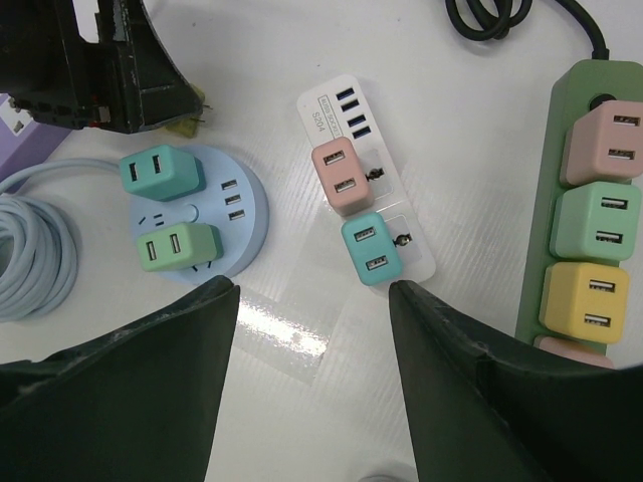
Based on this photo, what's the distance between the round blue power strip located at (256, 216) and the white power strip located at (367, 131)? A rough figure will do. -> 10cm
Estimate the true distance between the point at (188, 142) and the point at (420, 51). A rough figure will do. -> 20cm
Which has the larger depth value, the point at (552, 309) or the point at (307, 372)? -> the point at (307, 372)
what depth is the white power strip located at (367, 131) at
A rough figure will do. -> 28cm
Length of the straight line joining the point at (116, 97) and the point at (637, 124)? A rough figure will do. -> 29cm
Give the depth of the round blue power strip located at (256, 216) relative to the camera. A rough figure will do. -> 29cm
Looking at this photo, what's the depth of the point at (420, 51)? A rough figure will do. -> 30cm
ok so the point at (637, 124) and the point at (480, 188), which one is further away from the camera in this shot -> the point at (480, 188)
